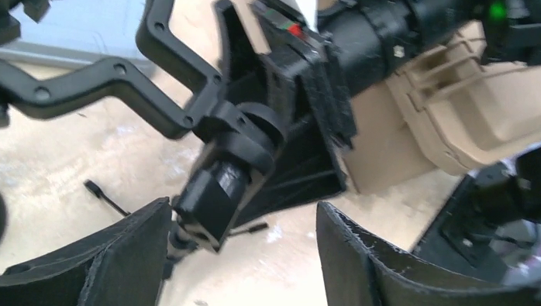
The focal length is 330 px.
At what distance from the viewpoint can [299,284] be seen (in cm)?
38.0

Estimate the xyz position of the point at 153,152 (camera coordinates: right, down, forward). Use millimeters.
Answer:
(-136, -1, 380)

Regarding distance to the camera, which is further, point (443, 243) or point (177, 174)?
point (443, 243)

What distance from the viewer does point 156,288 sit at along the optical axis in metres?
0.123

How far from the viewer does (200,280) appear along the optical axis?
1.133 feet

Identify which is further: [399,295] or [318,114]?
[318,114]

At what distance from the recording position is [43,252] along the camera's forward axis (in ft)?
1.006

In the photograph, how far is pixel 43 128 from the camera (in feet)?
1.144

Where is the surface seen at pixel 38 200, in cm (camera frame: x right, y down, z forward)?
(-23.1, 4.7, 32.2)

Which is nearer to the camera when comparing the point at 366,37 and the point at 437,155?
the point at 366,37

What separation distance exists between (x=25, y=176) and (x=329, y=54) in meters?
0.329

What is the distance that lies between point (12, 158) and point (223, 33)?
26.9cm

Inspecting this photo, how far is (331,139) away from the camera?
18.3cm

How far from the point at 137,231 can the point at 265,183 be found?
3.98 inches

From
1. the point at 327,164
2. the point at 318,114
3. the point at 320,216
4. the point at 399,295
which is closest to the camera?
the point at 399,295

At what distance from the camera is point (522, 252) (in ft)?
1.610

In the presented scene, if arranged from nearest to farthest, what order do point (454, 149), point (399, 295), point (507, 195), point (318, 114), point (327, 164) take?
point (399, 295), point (318, 114), point (327, 164), point (454, 149), point (507, 195)

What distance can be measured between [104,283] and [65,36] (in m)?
0.357

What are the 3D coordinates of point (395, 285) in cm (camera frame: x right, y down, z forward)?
(2.4, 2.5, 6.4)

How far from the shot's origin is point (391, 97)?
0.363m

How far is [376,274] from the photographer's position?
0.247 ft

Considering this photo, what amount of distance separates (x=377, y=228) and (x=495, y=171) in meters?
0.256

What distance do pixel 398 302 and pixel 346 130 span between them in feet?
0.463
